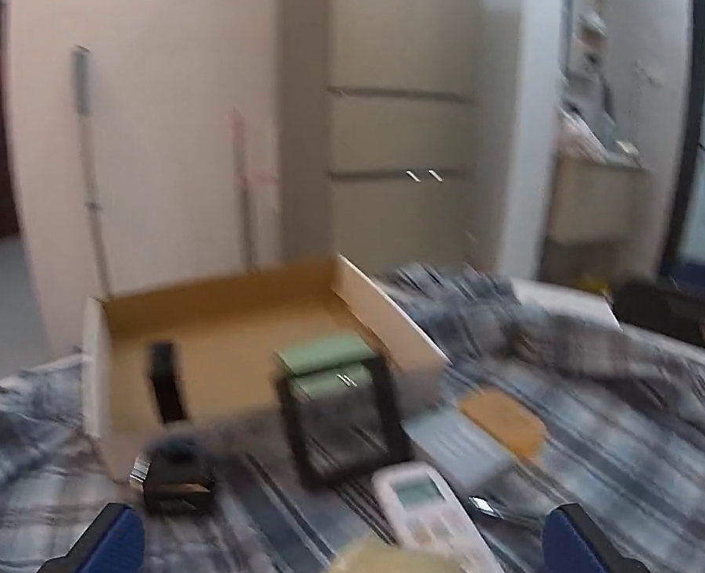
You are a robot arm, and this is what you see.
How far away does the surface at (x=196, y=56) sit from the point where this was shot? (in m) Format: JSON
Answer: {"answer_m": 1.459}
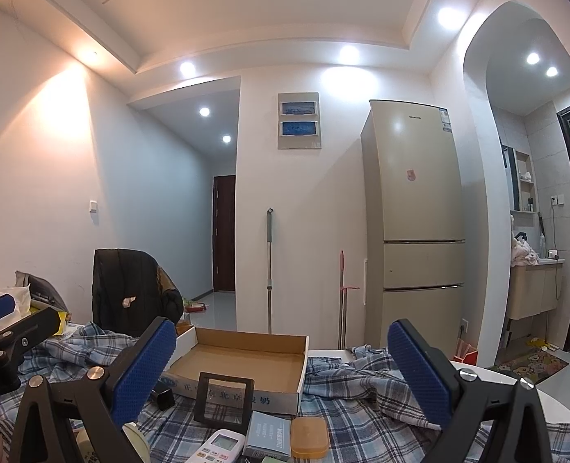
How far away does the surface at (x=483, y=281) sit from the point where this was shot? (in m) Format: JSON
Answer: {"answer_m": 1.231}
